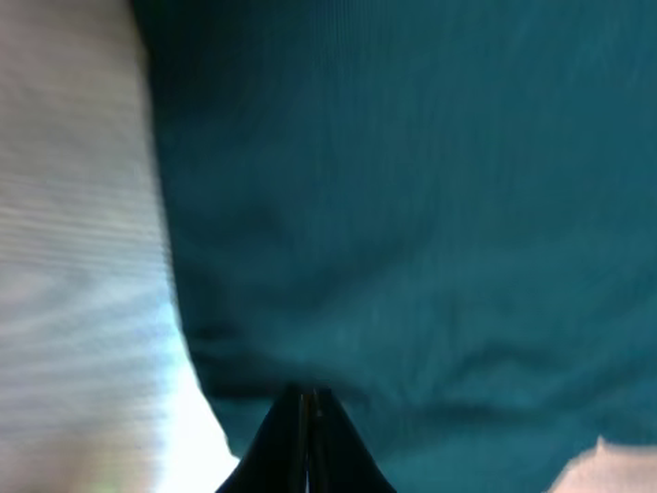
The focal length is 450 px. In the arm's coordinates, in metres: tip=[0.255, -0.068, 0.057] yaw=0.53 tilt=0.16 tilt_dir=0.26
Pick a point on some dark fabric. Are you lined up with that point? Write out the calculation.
Dark fabric: pixel (453, 166)
Spot straight below the gripper: (277, 251)
Offset right in the image: about 0.060 m
Offset up in the image: about 0.029 m
Image right, in the arm's axes = (cos(yaw), sin(yaw)) = (cos(0.53), sin(0.53)) = (0.863, 0.506)
Image up, in the arm's axes = (-sin(yaw), cos(yaw)) = (-0.506, 0.863)
Move = offset right * image right + offset up * image up = 0.060 * (0.863, 0.506) + 0.029 * (-0.506, 0.863) = (0.037, 0.055) m
New position = tip + move = (0.255, -0.068) + (0.037, 0.055) = (0.292, -0.013) m
Length of the move = sqrt(0.037^2 + 0.055^2) = 0.066 m
Lined up (within 0.02 m)? 0.066 >= 0.02, so no
